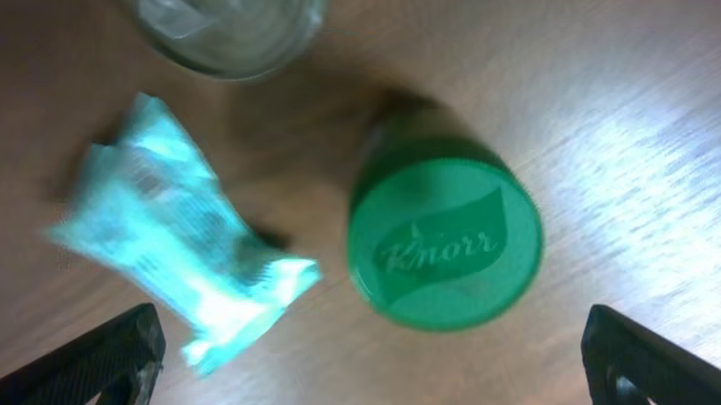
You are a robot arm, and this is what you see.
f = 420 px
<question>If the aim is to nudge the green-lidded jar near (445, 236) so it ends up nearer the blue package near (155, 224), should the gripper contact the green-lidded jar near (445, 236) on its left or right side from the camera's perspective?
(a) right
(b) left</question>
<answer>a</answer>
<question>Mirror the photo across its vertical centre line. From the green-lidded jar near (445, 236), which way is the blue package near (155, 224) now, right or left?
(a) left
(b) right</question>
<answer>b</answer>
